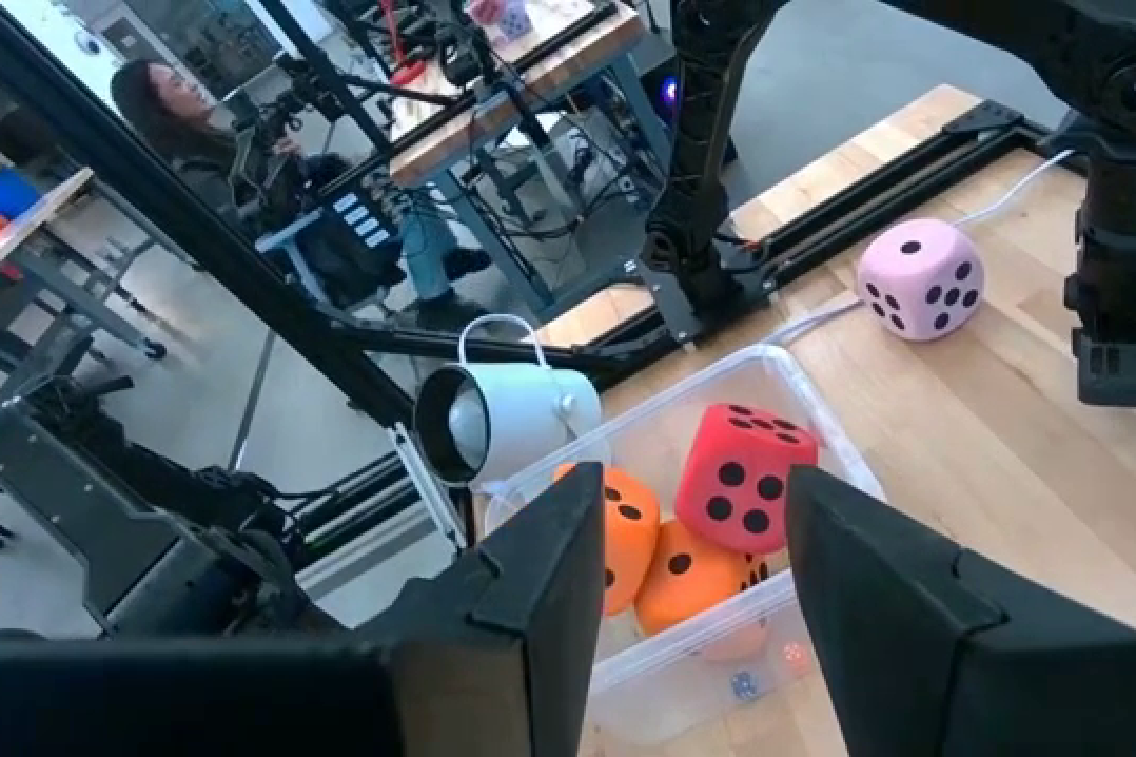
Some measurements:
- Is the container seen at (757, 631) neither right of the centre nor in the exact middle of the photo?
- no
- Does dragging the red die seen at (749, 450) rightward take it away from the middle of the image?
- yes
- Scanning the image right to left, which of the pink die seen at (922, 270) or the red die seen at (749, 450) would the arm reach last?
- the red die
- Once the photo is flipped left to right, which side of the frame holds the container seen at (757, 631), right or left?
- left
- A person facing toward the camera: which side of the orange die seen at (631, 502) is the pink die seen at (922, 270) on for them, right or left?
- left
